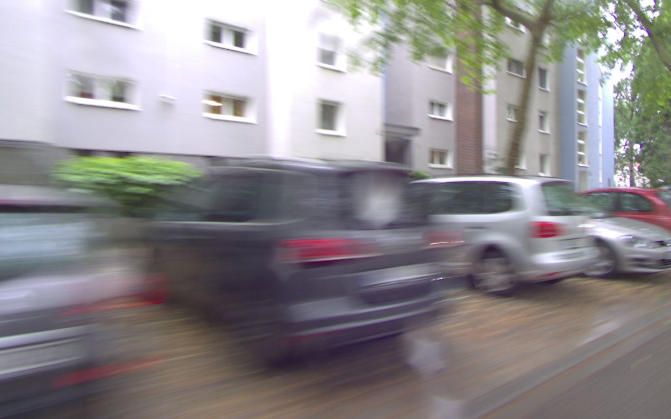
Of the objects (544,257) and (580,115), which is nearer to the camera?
(544,257)

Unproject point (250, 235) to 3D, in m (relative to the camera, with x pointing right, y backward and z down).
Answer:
(-0.70, -3.92, 0.21)

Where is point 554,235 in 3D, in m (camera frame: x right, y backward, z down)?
(2.84, -5.98, 0.32)

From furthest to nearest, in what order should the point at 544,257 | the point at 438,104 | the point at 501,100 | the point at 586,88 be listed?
the point at 586,88, the point at 438,104, the point at 501,100, the point at 544,257

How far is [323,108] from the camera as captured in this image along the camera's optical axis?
66.9 feet

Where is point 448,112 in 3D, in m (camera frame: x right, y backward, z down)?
(6.71, -27.48, -5.56)

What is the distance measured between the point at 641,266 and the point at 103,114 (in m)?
15.8

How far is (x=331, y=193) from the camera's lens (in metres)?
3.40

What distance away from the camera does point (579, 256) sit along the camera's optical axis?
613cm

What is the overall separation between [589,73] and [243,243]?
113 feet

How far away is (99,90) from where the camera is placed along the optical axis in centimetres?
1605

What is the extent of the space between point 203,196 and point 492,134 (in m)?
24.4

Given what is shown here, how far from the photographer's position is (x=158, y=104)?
17014mm

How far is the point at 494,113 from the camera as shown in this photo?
26.4 metres

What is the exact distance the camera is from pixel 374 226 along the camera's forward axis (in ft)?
11.6

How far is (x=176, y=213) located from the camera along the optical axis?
5690mm

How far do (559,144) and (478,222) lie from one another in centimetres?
2795

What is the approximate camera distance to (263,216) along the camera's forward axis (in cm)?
386

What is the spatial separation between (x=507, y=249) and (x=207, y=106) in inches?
701

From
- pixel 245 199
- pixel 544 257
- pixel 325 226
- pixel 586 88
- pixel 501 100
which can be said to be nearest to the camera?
pixel 325 226

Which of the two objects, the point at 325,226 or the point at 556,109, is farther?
the point at 556,109

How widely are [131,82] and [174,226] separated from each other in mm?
13067

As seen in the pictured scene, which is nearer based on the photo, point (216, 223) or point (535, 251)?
point (216, 223)
